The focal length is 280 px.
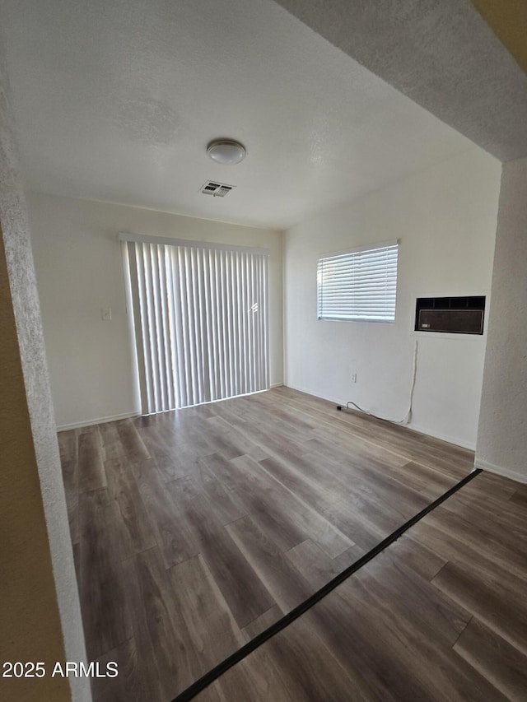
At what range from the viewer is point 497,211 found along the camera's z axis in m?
1.98

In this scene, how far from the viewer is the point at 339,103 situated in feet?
5.36

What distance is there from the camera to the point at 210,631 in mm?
1122

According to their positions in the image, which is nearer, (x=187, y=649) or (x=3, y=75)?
(x=3, y=75)

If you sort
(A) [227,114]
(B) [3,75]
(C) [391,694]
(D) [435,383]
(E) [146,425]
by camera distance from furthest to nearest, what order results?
(E) [146,425] → (D) [435,383] → (A) [227,114] → (C) [391,694] → (B) [3,75]

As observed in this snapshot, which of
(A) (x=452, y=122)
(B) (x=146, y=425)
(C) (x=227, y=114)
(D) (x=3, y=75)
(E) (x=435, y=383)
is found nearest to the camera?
(D) (x=3, y=75)

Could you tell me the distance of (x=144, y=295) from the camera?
10.9ft

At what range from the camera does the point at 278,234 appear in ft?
14.2

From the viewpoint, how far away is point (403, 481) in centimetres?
206

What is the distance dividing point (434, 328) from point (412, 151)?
4.85ft

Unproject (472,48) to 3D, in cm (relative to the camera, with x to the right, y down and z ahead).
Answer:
(76, -111, 102)

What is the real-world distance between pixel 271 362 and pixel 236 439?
1.93m

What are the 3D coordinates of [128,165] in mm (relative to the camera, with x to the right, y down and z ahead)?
(-1103, -1515, 2283)

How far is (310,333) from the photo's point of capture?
4043mm

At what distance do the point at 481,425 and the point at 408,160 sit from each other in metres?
2.21

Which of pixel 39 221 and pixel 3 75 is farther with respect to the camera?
pixel 39 221

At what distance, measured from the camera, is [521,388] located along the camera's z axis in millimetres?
1916

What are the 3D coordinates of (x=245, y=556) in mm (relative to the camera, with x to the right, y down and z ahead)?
(-92, 1070, 1457)

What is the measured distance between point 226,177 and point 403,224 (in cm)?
177

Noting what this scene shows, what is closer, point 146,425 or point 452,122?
point 452,122

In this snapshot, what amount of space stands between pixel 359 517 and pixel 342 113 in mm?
2478

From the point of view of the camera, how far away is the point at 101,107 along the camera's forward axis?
1629 mm

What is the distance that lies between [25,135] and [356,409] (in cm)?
380
